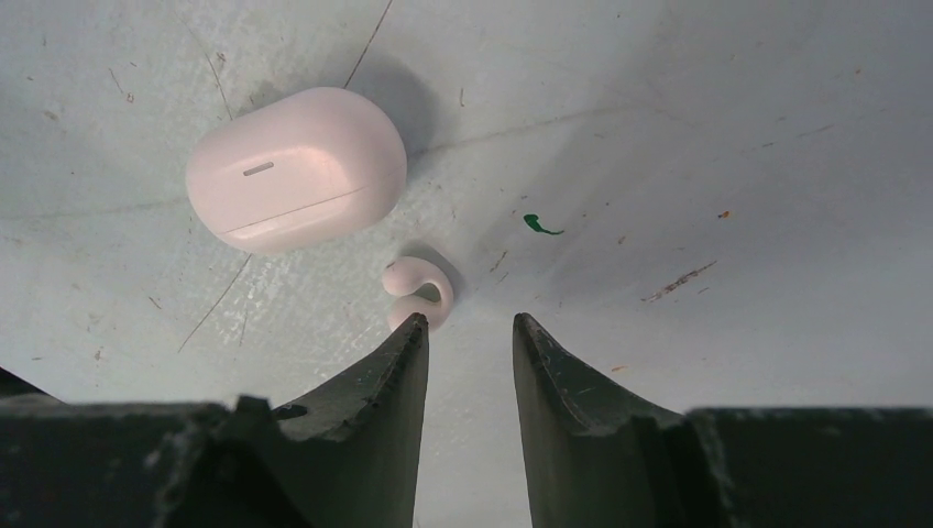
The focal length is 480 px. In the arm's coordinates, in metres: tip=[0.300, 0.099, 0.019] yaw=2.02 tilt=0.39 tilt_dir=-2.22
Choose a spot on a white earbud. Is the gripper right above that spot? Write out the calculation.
White earbud: pixel (409, 272)
Going straight down, the gripper lands at: (476, 294)
Error right in the picture ≈ -0.021 m
Error up in the picture ≈ 0.010 m
Picture right, in the arm's axes = (cos(yaw), sin(yaw)) = (cos(2.02), sin(2.02)) = (-0.434, 0.901)
Picture up, in the arm's axes = (-sin(yaw), cos(yaw)) = (-0.901, -0.434)
Move = error right × picture right + error up × picture up = -0.021 × (-0.434, 0.901) + 0.010 × (-0.901, -0.434) = (0.000, -0.023) m
Goal = tip + move = (0.300, 0.099) + (0.000, -0.023) = (0.300, 0.076) m
Length of the move = √(0.000² + (-0.023)²) = 0.023 m
Lined up (within 0.02 m)? 0.023 ≥ 0.02, so no
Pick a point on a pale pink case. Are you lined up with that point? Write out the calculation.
Pale pink case: pixel (296, 171)
Going straight down, the gripper lands at: (476, 294)
Error right in the picture ≈ -0.041 m
Error up in the picture ≈ 0.051 m
Picture right, in the arm's axes = (cos(yaw), sin(yaw)) = (cos(2.02), sin(2.02)) = (-0.434, 0.901)
Picture up, in the arm's axes = (-sin(yaw), cos(yaw)) = (-0.901, -0.434)
Move = error right × picture right + error up × picture up = -0.041 × (-0.434, 0.901) + 0.051 × (-0.901, -0.434) = (-0.028, -0.059) m
Goal = tip + move = (0.300, 0.099) + (-0.028, -0.059) = (0.272, 0.040) m
Length of the move = √((-0.028)² + (-0.059)²) = 0.065 m
Lined up (within 0.02 m)? 0.065 ≥ 0.02, so no
